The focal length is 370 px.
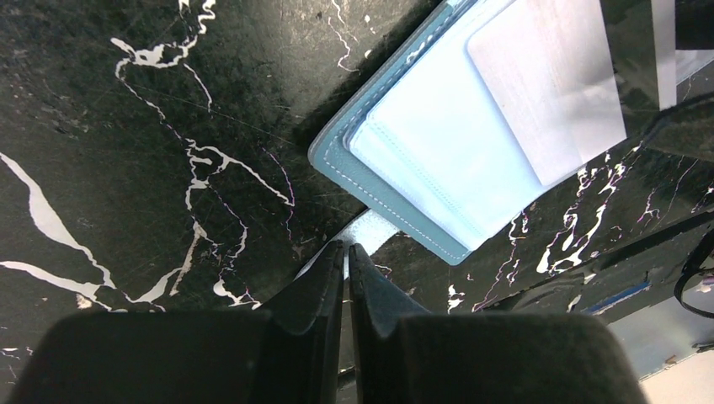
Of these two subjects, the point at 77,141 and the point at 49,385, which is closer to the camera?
the point at 49,385

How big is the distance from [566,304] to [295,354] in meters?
0.316

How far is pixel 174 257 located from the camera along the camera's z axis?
0.413ft

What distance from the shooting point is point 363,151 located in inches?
4.36

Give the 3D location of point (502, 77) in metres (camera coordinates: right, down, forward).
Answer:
(0.047, -0.039, 0.111)

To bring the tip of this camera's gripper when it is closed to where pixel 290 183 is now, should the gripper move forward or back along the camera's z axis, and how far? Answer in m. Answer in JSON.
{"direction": "back", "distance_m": 0.027}

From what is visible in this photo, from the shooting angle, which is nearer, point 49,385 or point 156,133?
point 49,385

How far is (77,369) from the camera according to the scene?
30 mm

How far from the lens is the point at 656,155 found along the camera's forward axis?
19.2cm

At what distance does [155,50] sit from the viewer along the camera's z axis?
8.5cm

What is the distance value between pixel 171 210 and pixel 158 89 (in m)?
0.039

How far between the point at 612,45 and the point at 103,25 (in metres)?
0.142

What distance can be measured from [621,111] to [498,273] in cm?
11.0

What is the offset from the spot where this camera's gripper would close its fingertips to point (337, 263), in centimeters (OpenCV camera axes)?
(-0.2, 0.2, -2.5)

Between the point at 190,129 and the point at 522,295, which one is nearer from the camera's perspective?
the point at 190,129

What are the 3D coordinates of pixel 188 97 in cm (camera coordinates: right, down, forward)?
(-4.2, -2.8, 9.4)

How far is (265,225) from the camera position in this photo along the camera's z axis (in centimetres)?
13.1

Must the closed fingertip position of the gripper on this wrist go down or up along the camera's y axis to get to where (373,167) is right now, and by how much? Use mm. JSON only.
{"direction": "up", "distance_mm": 30}

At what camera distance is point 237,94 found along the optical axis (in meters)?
0.098

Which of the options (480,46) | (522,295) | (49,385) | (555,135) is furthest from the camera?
(522,295)

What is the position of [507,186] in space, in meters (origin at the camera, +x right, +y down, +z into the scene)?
(0.063, -0.008, 0.145)

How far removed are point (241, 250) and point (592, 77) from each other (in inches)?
5.35

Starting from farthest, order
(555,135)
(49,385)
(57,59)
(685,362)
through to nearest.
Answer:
(685,362) → (555,135) → (57,59) → (49,385)

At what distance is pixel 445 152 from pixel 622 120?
7.8 centimetres

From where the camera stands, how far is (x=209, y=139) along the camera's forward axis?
0.103 metres

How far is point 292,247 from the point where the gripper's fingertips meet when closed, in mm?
21

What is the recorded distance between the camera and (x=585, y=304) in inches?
12.27
